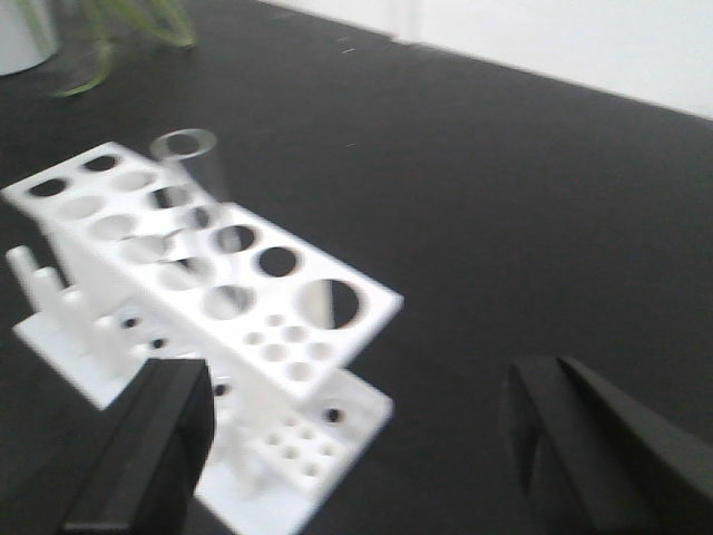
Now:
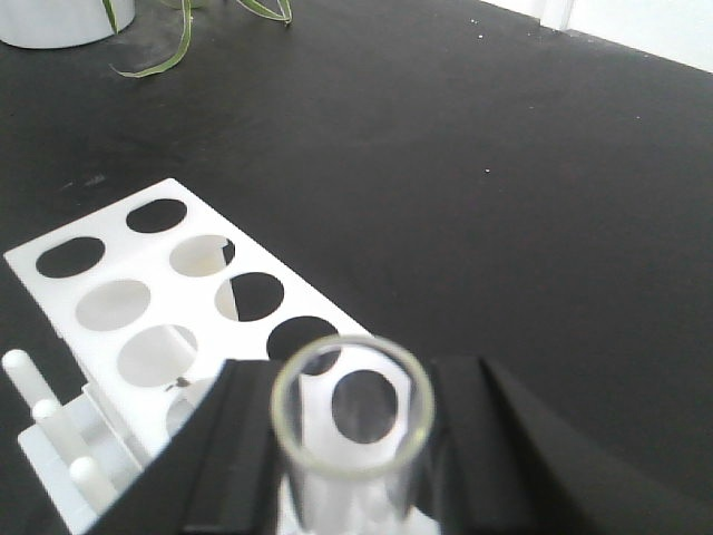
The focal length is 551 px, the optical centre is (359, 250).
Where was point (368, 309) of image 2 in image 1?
hidden
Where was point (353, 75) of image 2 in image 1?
[247, 84]
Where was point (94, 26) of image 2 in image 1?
[23, 55]
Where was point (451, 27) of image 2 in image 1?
[326, 45]
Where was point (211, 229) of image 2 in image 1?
[139, 168]
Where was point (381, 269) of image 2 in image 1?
[269, 212]
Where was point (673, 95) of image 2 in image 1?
[488, 85]
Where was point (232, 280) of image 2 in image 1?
[155, 191]
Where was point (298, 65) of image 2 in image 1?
[201, 79]
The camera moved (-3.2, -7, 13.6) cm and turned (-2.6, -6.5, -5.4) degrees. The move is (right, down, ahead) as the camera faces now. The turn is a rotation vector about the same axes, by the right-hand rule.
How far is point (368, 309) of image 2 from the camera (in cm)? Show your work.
Same point in image 1: hidden, so can't triangulate
Depth ~ 31.6 cm
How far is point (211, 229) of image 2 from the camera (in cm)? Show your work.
Same point in image 1: (139, 168)
Lens distortion: small
With the camera's turn undone = (139, 168) rotated by (2.6, 6.5, 5.4) degrees = (216, 129)
Disparity in y = 129 - 229 = -100 px
Pixels from centre = 129 - 250 = -121 px
Depth = (focal length * move down - pixels from centre * move ahead) / disparity = (551 * (-7) - (-121) * 13.6) / (-100) = (-3857 - (-1645.6)) / (-100) = -2211.4 / (-100) = 22.1 cm
